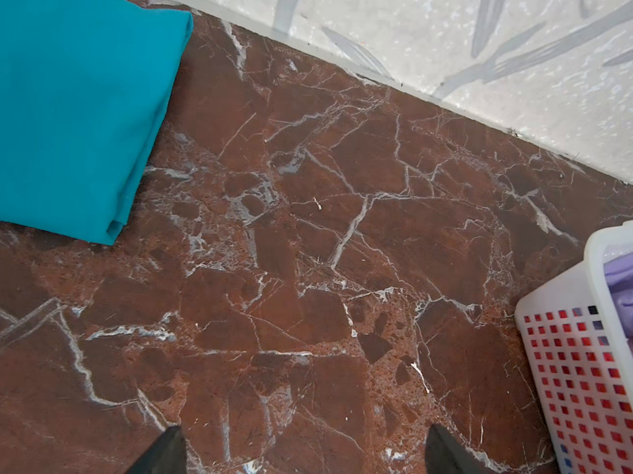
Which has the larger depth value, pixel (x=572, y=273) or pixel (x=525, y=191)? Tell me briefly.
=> Pixel (x=525, y=191) sits farther back.
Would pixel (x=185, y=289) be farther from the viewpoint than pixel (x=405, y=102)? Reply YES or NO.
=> NO
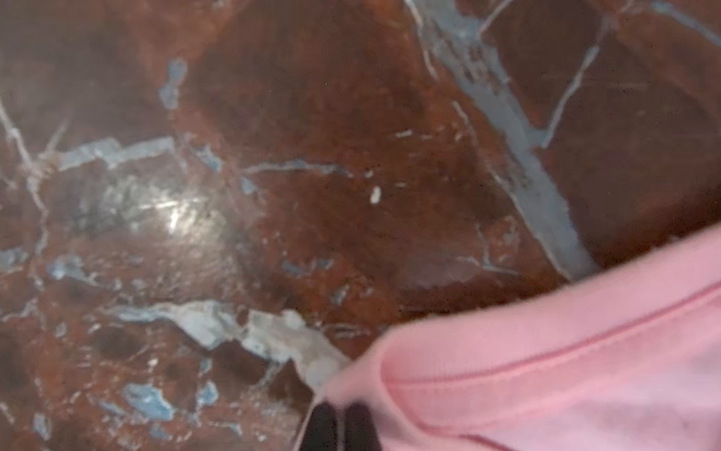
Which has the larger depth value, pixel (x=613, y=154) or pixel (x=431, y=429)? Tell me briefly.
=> Pixel (x=431, y=429) sits farther back.
